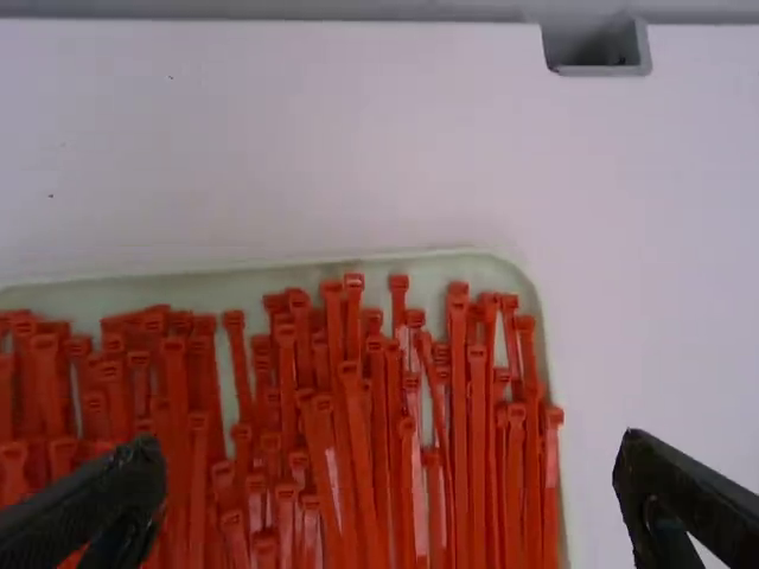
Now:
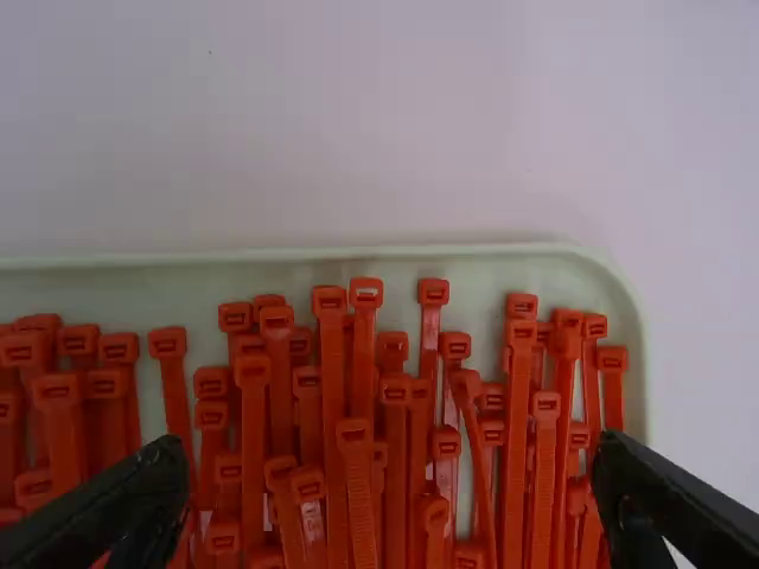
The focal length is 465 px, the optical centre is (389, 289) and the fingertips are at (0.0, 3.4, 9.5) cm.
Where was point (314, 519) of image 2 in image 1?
[327, 426]
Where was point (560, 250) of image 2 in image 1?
[483, 253]
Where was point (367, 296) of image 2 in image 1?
[354, 284]
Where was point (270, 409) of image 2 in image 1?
[297, 358]
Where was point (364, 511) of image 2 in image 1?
[359, 421]
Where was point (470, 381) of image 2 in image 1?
[424, 338]
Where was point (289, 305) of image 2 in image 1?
[307, 293]
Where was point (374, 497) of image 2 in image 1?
[365, 413]
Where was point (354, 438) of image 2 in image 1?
[349, 371]
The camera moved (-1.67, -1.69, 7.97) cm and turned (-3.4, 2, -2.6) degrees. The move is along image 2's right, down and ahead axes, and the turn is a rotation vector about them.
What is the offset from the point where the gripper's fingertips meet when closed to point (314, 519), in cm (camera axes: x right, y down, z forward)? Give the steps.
In image 1: (327, 426)
Lens distortion: small
Without the rotation = (327, 426) rotated by (3.4, -2, 2.6) degrees = (306, 394)
Disparity in y = 394 - 519 = -125 px
Pixels from centre = 394 - 289 = 105 px
Depth = (focal length * move down - pixels from centre * move ahead) / disparity = (465 * (-1.69) - 105 * 7.97) / (-125) = (-785.85 - 836.85) / (-125) = -1622.7 / (-125) = 13.0 cm
Right of the camera = (x - centre x) * depth / focal length = (314 - 389) * 13.0 / 465 = -2.1 cm
Down from the camera = (y - centre y) * depth / focal length = (519 - 289) * 13.0 / 465 = 6.4 cm
Offset = (right, down, depth) - fingertips = (-2.1, 6.4, 13.0) - (0.0, 3.4, 9.5) = (-2.1, 3.0, 3.5) cm
Between the fingers? no
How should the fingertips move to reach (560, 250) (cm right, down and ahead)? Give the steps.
In image 1: (483, 253)
Lens distortion: small
Without the rotation = (483, 253) rotated by (3.4, -2, 2.6) degrees = (469, 229)
Disparity in x = 469 - 560 = -91 px
Pixels from centre = 469 - 389 = 80 px
Depth = (focal length * move right - pixels from centre * move ahead) / disparity = (465 * (-1.67) - 80 * 7.97) / (-91) = (-776.55 - 637.6) / (-91) = -1414.15 / (-91) = 15.5 cm
Right of the camera = (x - centre x) * depth / focal length = (560 - 389) * 15.5 / 465 = 5.7 cm
Down from the camera = (y - centre y) * depth / focal length = (250 - 289) * 15.5 / 465 = -1.3 cm
Offset = (right, down, depth) - fingertips = (5.7, -1.3, 15.5) - (0.0, 3.4, 9.5) = (5.7, -4.7, 6.0) cm
Between the fingers? no
